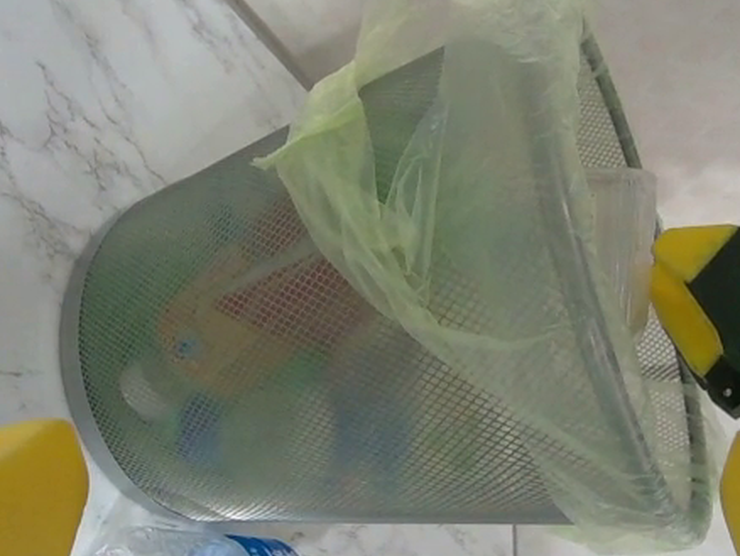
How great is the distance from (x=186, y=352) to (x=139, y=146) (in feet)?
0.628

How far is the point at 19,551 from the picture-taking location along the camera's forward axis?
8.5 cm

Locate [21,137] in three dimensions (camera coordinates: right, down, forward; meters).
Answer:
(-0.192, -0.077, 0.367)

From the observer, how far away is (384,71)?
286 millimetres

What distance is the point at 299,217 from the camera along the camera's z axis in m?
0.278

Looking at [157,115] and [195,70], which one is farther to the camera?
[195,70]

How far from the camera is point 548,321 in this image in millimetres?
202

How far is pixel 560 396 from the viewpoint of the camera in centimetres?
20.9

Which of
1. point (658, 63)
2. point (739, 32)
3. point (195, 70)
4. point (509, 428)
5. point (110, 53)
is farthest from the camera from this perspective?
point (658, 63)

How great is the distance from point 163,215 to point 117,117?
0.374 ft

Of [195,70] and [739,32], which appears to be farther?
[739,32]

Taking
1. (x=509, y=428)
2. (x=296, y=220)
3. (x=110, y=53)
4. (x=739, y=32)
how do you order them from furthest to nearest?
(x=739, y=32), (x=110, y=53), (x=296, y=220), (x=509, y=428)

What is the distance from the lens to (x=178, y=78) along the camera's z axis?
1.595 feet

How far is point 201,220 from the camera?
1.076 ft

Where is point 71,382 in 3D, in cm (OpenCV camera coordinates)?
(-15.6, 5.5, 35.4)

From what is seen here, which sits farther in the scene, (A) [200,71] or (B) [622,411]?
(A) [200,71]

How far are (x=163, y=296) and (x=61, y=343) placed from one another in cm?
7.8

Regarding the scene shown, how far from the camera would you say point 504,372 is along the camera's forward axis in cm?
21.4

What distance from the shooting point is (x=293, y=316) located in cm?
27.4

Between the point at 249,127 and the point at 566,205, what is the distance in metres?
0.395

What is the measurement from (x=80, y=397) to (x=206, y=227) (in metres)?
0.117

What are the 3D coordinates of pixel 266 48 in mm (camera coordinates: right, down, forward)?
(-94, -208, 595)

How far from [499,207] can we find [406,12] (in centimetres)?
12.6
